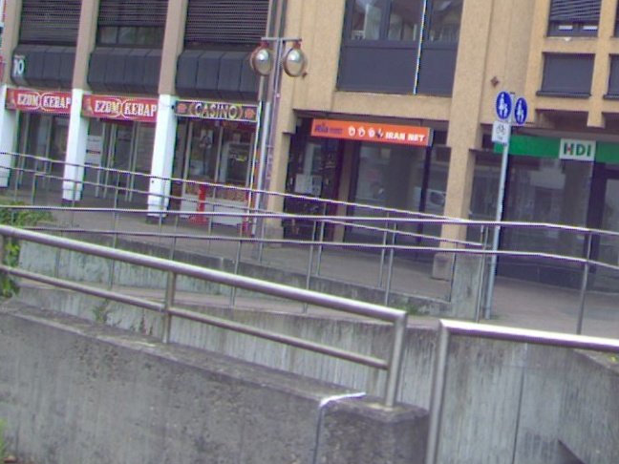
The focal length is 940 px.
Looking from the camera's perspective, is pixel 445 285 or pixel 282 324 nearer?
pixel 282 324

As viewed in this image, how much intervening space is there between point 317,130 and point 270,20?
2.77m

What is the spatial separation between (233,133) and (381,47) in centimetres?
957

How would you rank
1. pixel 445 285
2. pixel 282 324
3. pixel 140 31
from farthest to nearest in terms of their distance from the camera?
pixel 140 31 → pixel 445 285 → pixel 282 324

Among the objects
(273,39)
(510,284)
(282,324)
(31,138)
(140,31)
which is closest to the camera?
(282,324)

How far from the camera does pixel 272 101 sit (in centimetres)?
2121

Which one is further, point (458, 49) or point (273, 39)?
point (273, 39)

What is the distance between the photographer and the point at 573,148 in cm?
1636

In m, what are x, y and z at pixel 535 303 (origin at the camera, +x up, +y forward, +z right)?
(-1.18, 15.65, 3.84)

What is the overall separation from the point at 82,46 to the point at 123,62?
1.58m

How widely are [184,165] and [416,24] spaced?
415 inches

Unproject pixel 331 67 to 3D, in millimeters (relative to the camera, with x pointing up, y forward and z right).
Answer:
(3314, 20025, 518)

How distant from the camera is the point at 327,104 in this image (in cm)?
2009

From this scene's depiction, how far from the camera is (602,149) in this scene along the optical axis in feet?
52.4

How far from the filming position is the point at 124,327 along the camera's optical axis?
14.5 metres

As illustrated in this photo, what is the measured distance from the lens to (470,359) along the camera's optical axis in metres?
10.5

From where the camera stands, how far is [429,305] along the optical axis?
46.7 feet

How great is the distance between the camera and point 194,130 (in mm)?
26645

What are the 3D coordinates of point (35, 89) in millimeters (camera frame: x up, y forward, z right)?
(3830, 28373, -7389)

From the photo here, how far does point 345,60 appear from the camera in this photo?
788 inches

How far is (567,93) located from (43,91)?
57.3 feet

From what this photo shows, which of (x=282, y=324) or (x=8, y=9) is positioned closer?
(x=282, y=324)

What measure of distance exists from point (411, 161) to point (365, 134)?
528 centimetres
